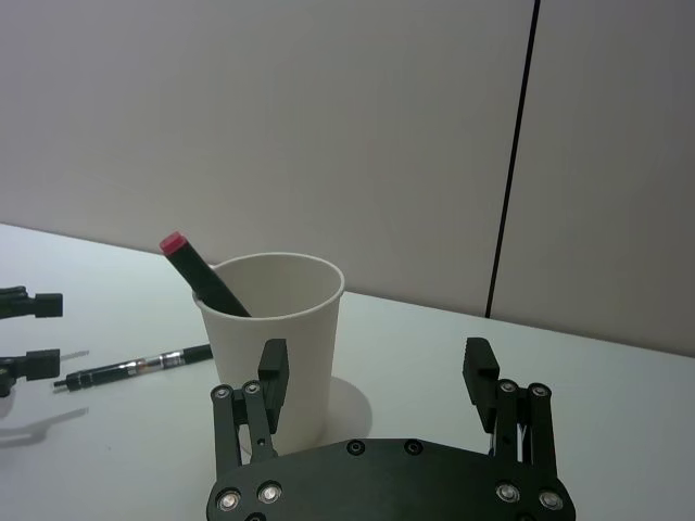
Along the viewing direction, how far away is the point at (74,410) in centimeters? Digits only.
30.8
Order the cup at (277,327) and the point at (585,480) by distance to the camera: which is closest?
cup at (277,327)
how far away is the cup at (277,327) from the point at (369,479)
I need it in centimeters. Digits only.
11.9
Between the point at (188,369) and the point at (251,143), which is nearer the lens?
point at (188,369)
